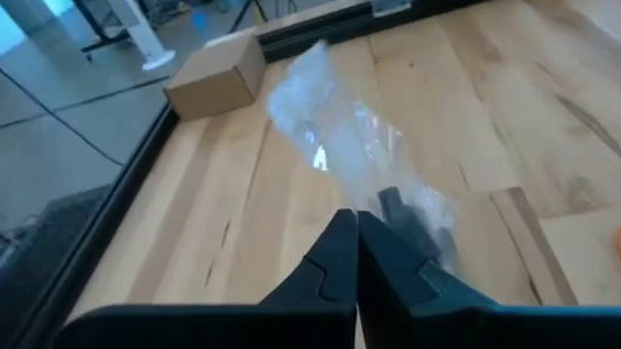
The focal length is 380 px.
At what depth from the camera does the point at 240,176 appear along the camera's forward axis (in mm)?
375

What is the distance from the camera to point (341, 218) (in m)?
0.10

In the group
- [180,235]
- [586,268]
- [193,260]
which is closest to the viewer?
[586,268]

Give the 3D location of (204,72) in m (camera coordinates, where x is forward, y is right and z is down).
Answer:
(0.467, -0.131, -0.126)

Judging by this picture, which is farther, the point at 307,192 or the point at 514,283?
the point at 307,192

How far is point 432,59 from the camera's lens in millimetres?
412

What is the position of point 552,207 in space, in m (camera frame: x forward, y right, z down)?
(0.236, 0.155, 0.021)

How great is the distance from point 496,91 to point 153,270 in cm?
34.0

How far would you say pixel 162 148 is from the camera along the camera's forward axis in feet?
1.54

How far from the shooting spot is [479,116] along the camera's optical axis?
1.052ft

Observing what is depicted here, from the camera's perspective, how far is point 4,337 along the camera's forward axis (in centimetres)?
54.0

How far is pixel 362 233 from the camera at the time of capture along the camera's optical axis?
3.53 inches

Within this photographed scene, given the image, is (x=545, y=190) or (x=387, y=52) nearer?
(x=545, y=190)

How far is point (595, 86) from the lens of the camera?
300mm

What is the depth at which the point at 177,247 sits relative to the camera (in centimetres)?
33.0

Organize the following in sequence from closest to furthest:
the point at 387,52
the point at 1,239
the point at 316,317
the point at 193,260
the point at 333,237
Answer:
the point at 316,317 → the point at 333,237 → the point at 193,260 → the point at 387,52 → the point at 1,239

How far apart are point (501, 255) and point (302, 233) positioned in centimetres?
14.0

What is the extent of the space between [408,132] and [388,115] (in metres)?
0.04

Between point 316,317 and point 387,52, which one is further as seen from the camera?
point 387,52

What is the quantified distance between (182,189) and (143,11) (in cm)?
384.1

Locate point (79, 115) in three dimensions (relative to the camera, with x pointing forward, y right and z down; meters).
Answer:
(2.880, -1.744, -0.445)

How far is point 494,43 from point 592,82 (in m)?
0.12

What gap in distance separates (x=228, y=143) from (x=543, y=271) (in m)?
0.32
